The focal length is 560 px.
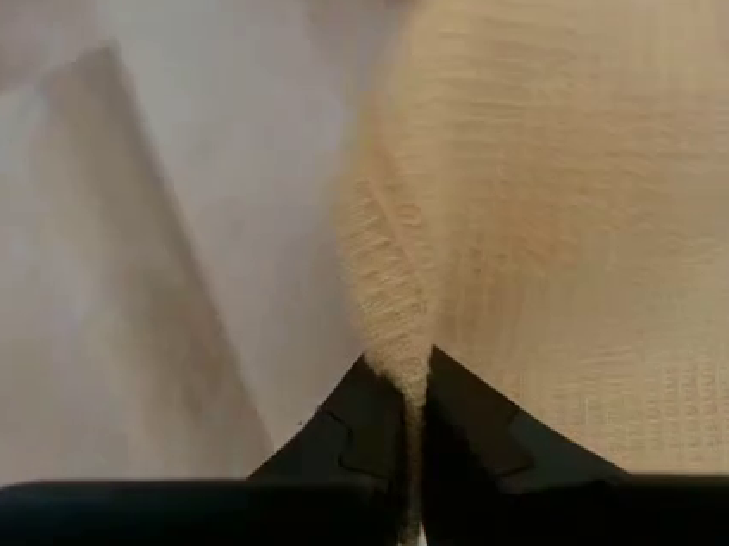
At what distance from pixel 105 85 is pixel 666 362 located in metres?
0.153

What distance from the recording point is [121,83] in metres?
0.139

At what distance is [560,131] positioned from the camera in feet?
0.435

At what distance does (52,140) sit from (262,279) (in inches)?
2.54

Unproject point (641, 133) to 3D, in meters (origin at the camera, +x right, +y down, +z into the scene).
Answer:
(0.066, -0.033, 0.133)

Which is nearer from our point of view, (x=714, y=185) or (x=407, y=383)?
(x=407, y=383)

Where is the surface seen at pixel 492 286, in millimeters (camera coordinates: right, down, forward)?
(30, 3, 132)

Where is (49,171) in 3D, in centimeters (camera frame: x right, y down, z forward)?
(-8.0, -2.6, 13.9)

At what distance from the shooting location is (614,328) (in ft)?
0.439

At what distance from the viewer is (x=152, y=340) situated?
13.8cm

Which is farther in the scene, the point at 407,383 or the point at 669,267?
the point at 669,267

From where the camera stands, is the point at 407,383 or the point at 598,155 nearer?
the point at 407,383

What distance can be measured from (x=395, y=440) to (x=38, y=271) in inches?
4.49

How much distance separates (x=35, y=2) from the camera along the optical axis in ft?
0.461

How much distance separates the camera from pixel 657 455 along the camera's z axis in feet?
0.438

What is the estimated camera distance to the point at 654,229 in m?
0.133

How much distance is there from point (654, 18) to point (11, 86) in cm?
16.0

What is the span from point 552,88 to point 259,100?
71 mm

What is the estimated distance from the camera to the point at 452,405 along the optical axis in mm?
75

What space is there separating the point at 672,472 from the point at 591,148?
7.9 cm

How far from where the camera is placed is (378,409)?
7.4 cm
